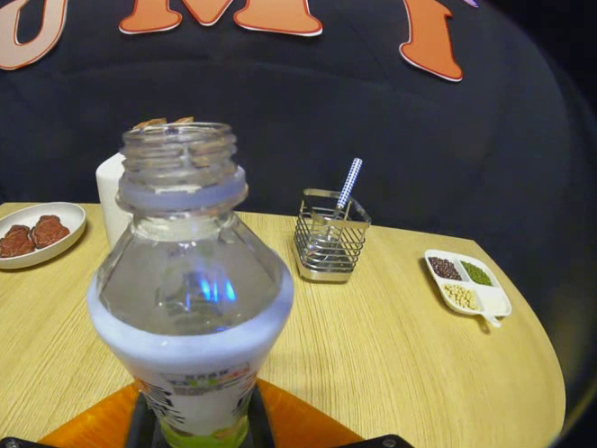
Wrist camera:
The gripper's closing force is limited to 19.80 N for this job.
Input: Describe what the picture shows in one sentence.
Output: An open clear bottle stands in the foreground before a light wood table holding a dish of brown meat-like pieces, a wire basket and a divided dish of beans, with a dark backdrop behind.
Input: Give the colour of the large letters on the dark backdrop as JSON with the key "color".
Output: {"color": "orange"}
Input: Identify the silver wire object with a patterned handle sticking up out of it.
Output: It is a small metal wire basket.
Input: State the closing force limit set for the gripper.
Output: 19.80 N
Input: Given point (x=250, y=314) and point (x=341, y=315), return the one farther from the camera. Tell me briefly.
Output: Point (x=341, y=315), I'd say.
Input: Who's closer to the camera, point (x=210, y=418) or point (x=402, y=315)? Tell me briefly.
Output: Point (x=210, y=418), it seems.
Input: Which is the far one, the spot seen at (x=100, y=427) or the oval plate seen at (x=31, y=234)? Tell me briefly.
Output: Probably the oval plate.
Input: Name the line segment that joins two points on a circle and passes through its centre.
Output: That line segment is called a diameter.
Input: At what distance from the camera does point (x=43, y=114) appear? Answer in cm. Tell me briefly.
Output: Roughly 40.0 cm from the viewpoint.
